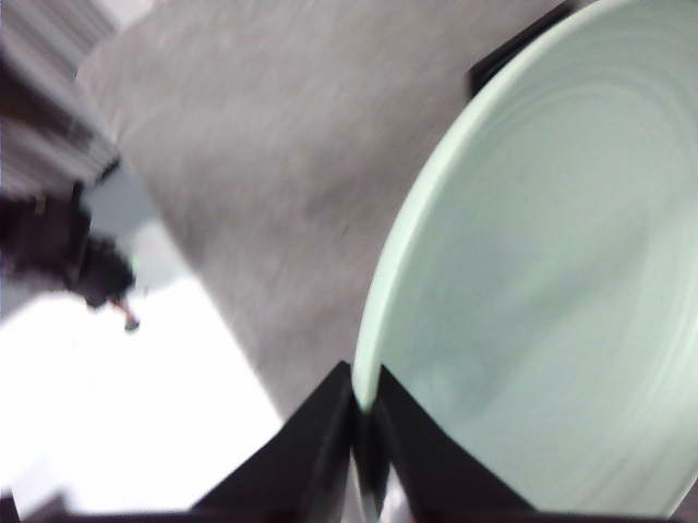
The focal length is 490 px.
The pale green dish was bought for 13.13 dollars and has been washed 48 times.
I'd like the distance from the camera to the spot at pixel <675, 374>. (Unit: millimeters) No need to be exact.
195
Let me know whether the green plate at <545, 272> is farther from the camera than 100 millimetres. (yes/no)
Yes.
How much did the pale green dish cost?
13.13 dollars
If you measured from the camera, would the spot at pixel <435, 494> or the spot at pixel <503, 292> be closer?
spot at pixel <435, 494>
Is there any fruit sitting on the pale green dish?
No, it's empty.
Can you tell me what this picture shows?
A pale green dish is tilted up close to the camera near a dark gripper, with a grey surface and a bright white area blurred behind it.
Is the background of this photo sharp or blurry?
Blurry
